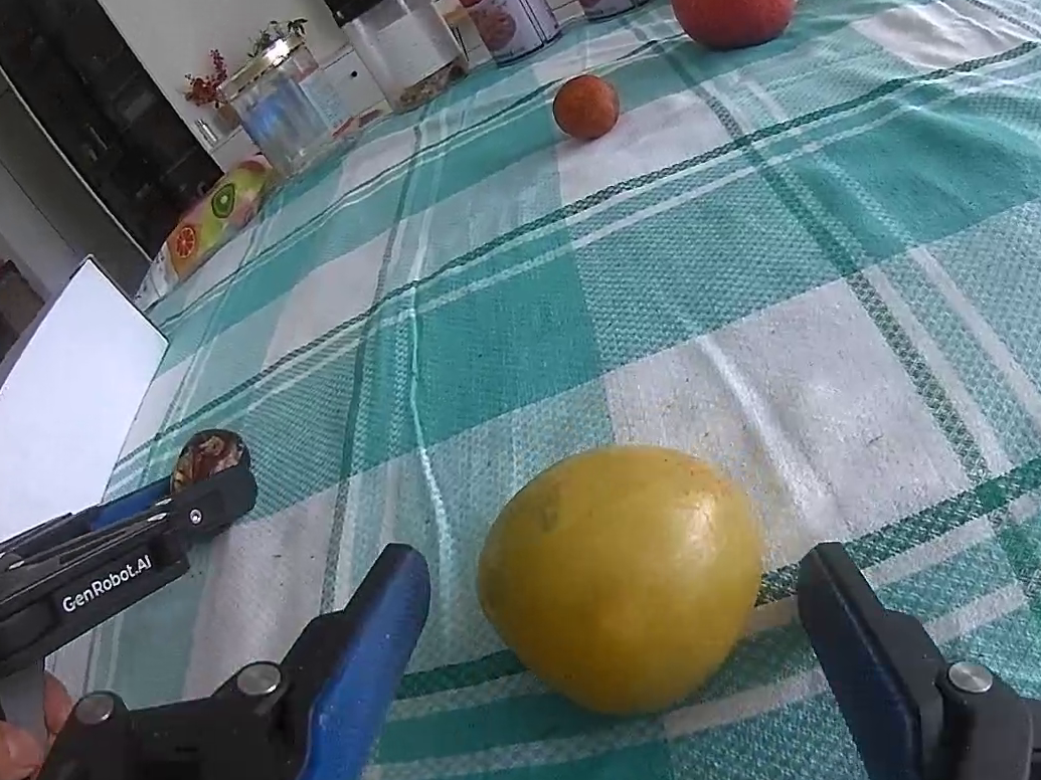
Suppose a straight sweep across the picture passes the mangosteen and then the yellow round fruit at [621, 574]. Does it end on the right or left side?
A) left B) right
Answer: B
Suppose a robot labels objects in order along a horizontal pass, and the mangosteen gets a later label than the yellow round fruit at [621, 574]. Did it start at the left or right?
A) left B) right
Answer: B
